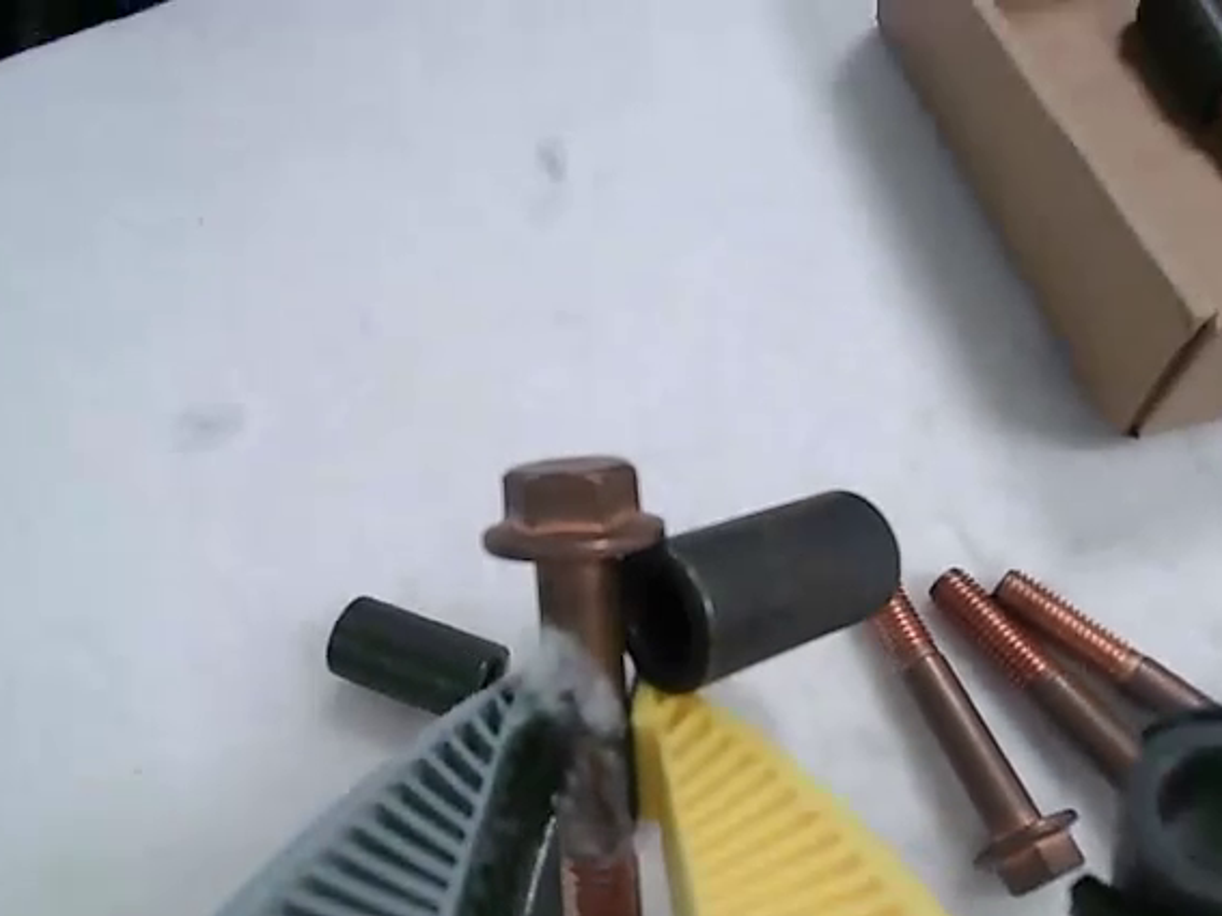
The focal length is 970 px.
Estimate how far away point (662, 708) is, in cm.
11.4
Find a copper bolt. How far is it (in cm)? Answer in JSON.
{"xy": [563, 514], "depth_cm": 10.7}
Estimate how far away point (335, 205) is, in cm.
29.5
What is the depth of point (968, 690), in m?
0.203
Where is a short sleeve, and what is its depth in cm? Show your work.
Pixel: (417, 649)
Edge pixels: (399, 702), (429, 619)
Size in the image = √((429 - 399)² + (702 - 619)²) = 88 px
Actual size ≈ 1.8 cm
Depth = focal length × actual size / size in the image = 970 × 1.8 / 88 = 19.8 cm
